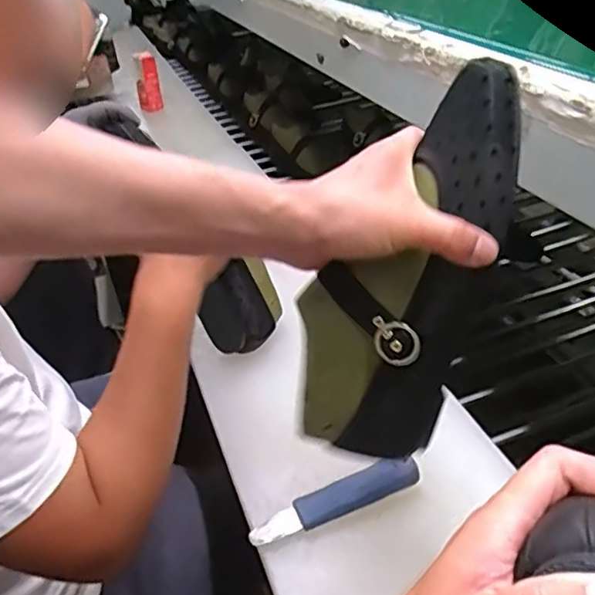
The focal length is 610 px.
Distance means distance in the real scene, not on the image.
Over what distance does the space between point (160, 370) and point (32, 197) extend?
0.774 ft

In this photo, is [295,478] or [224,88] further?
[224,88]

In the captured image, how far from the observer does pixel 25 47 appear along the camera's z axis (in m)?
0.62

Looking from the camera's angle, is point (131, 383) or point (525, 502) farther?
point (131, 383)

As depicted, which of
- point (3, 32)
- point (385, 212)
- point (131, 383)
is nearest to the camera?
point (385, 212)

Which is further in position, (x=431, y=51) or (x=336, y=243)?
(x=431, y=51)

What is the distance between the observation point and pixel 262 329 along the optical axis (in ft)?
2.39

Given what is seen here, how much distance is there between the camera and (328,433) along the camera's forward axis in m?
0.46

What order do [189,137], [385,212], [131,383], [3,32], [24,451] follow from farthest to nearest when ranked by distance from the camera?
[189,137] > [3,32] > [131,383] > [24,451] > [385,212]

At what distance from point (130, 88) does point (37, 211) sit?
1.35 m

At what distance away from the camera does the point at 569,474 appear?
0.28 metres

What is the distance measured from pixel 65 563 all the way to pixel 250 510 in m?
0.16

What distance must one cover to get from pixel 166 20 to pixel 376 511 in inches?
77.48

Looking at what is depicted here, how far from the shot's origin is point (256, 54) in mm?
1725

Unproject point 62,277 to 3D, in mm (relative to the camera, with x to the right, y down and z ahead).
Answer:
(-389, -33, 1013)

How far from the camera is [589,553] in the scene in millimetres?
239

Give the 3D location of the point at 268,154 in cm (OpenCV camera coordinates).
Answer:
(-6.5, -31.8, 136.1)

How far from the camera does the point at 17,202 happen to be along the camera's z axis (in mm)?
316

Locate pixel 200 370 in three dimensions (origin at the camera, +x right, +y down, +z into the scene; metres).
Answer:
(-0.118, 0.088, 0.745)

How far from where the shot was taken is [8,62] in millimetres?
611

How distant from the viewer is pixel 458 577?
268mm

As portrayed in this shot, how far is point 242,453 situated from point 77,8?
0.53 m

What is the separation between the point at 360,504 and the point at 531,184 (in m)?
0.31
